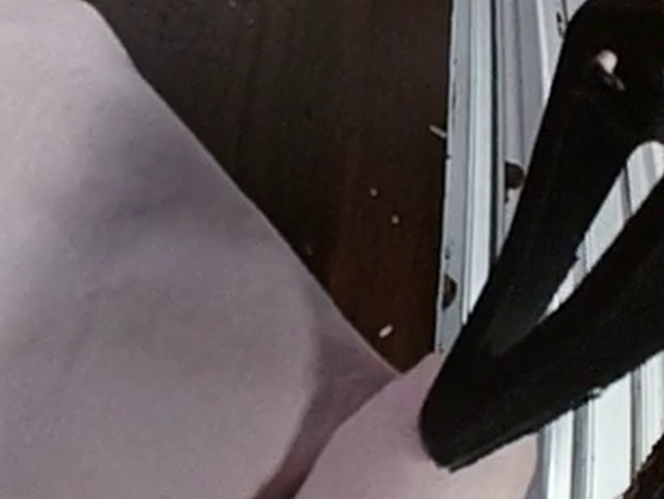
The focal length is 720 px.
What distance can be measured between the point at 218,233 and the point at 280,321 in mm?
18

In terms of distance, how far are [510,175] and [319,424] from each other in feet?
0.43

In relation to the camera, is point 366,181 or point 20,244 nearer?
point 20,244

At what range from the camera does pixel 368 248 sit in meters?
0.15

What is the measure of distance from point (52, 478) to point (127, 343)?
0.075 feet

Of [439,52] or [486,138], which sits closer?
[439,52]

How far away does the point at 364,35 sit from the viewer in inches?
6.85

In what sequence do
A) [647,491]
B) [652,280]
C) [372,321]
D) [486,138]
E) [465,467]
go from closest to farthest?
[652,280] < [465,467] < [647,491] < [372,321] < [486,138]

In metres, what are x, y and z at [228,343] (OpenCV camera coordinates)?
(-0.016, 0.015, 0.111)

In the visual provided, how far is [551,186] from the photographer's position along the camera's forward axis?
10.8 cm

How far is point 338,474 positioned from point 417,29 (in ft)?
0.42

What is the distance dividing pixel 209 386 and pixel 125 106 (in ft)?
0.15

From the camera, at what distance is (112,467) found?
3.73 inches

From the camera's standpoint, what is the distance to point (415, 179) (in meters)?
0.17

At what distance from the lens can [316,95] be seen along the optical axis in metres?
0.16

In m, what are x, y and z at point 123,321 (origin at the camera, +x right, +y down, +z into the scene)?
(-0.031, 0.010, 0.102)

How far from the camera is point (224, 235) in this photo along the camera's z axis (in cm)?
11.7

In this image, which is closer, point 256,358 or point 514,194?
point 256,358

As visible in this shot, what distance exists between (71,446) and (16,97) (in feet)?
0.17

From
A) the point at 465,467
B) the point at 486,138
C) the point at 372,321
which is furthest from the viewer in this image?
the point at 486,138

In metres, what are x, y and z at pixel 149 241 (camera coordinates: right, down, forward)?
(-0.028, -0.001, 0.108)

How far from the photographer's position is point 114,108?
109 millimetres

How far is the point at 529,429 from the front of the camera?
0.309ft
